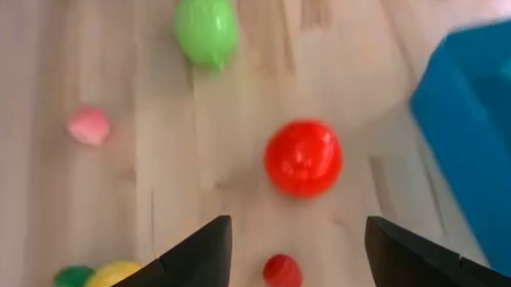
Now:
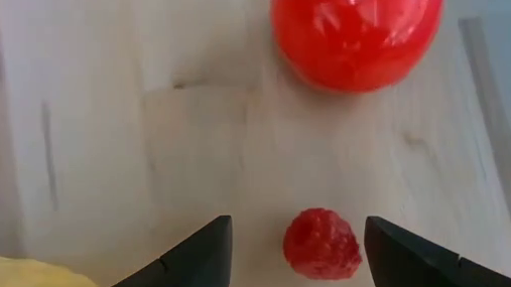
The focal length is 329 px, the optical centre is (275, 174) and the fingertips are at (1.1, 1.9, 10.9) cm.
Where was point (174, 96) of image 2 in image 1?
[215, 193]
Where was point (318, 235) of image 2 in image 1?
[278, 266]
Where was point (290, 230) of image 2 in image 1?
[267, 264]
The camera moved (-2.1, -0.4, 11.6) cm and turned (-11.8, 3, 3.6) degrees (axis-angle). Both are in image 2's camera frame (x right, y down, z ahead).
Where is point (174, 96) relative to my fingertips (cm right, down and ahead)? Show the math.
Same point in image 1: (215, 193)
Lens distortion: small
Without the rotation = (215, 193) rotated by (11.8, -3, -3.6) degrees = (196, 129)
Disparity in y = 129 - 96 = 33 px
Pixels from centre = 129 - 174 = -45 px
Depth = (focal length × move down - pixels from centre × move ahead) / disparity = (329 × (-0.4) - (-45) × 11.6) / 33 = (-131.6 - (-522)) / 33 = 390.4 / 33 = 11.8 cm
Right of the camera = (x - centre x) × depth / focal length = (174 - 275) × 11.8 / 329 = -3.6 cm
Down from the camera = (y - centre y) × depth / focal length = (96 - 174) × 11.8 / 329 = -2.8 cm
Offset = (right, down, depth) - fingertips = (-3.6, -2.8, 11.8) - (1.1, 1.9, 10.9) = (-4.7, -4.7, 0.9) cm
Between the fingers? no
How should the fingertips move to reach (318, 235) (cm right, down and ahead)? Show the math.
Same point in image 1: (278, 266)
Lens distortion: small
Without the rotation = (278, 266) rotated by (11.8, -3, -3.6) degrees = (264, 196)
Disparity in x = 264 - 318 = -54 px
Pixels from centre = 264 - 275 = -11 px
Depth = (focal length × move right - pixels from centre × move ahead) / disparity = (329 × (-2.1) - (-11) × 11.6) / (-54) = (-690.9 - (-127.6)) / (-54) = -563.3 / (-54) = 10.4 cm
Right of the camera = (x - centre x) × depth / focal length = (318 - 275) × 10.4 / 329 = 1.4 cm
Down from the camera = (y - centre y) × depth / focal length = (235 - 174) × 10.4 / 329 = 1.9 cm
Offset = (right, down, depth) - fingertips = (1.4, 1.9, 10.4) - (1.1, 1.9, 10.9) = (0.3, 0.0, -0.5) cm
Between the fingers? yes
